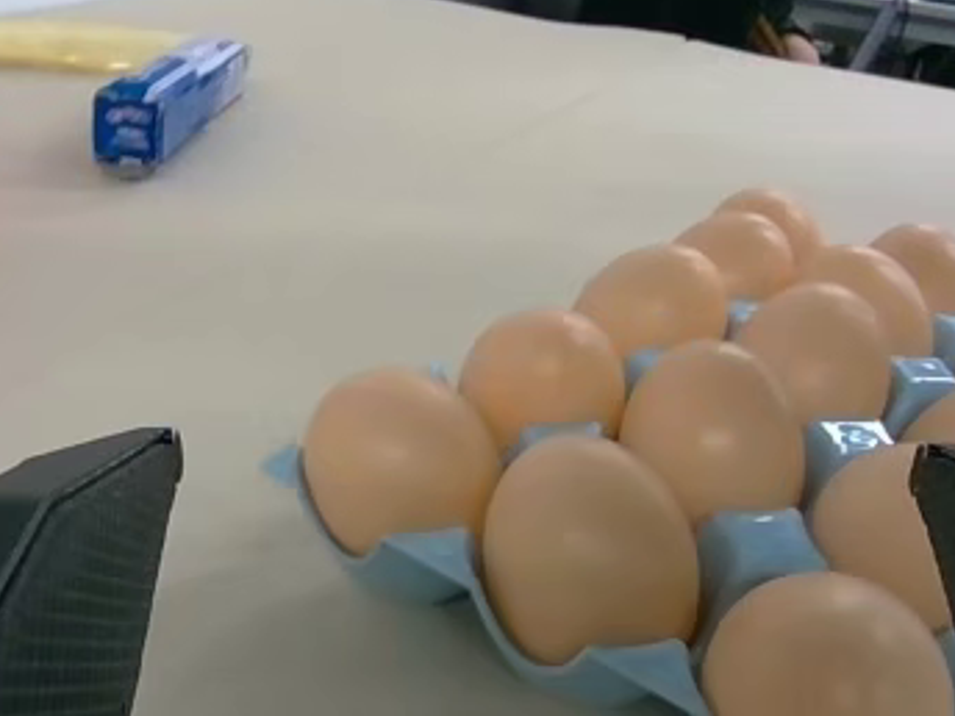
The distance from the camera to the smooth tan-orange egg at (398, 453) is 20.0 centimetres.
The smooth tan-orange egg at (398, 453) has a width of 3.5 centimetres.
